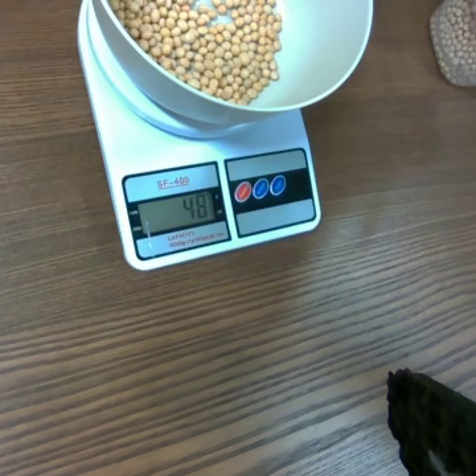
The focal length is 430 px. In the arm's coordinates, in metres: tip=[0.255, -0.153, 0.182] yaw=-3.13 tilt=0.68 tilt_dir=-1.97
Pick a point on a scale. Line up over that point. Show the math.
Scale: pixel (213, 185)
Where the gripper would land: (106, 333)
Gap right in the image ≈ 0.066 m
Gap up in the image ≈ 0.100 m
Image right, in the arm's axes = (cos(yaw), sin(yaw)) = (cos(-3.13), sin(-3.13)) = (-1.000, -0.012)
Image up, in the arm's axes = (-sin(yaw), cos(yaw)) = (0.012, -1.000)
Move = gap right · image right + gap up · image up = 0.066 · (-1.000, -0.012) + 0.100 · (0.012, -1.000) = (-0.065, -0.101) m
New position = tip + move = (0.255, -0.153) + (-0.065, -0.101) = (0.190, -0.254) m
Distance to move = √((-0.065)² + (-0.101)²) = 0.120 m
Lined up before moving (within 0.02 m)? 0.120 ≥ 0.02, so no
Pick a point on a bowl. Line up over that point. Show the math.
Bowl: pixel (324, 35)
Where the gripper would land: (106, 333)
Gap right in the image ≈ 0.123 m
Gap up in the image ≈ 0.193 m
Image right, in the arm's axes = (cos(yaw), sin(yaw)) = (cos(-3.13), sin(-3.13)) = (-1.000, -0.012)
Image up, in the arm's axes = (-sin(yaw), cos(yaw)) = (0.012, -1.000)
Move = gap right · image right + gap up · image up = 0.123 · (-1.000, -0.012) + 0.193 · (0.012, -1.000) = (-0.121, -0.194) m
New position = tip + move = (0.255, -0.153) + (-0.121, -0.194) = (0.134, -0.347) m
Distance to move = √((-0.121)² + (-0.194)²) = 0.229 m
Lined up before moving (within 0.02 m)? 0.229 ≥ 0.02, so no
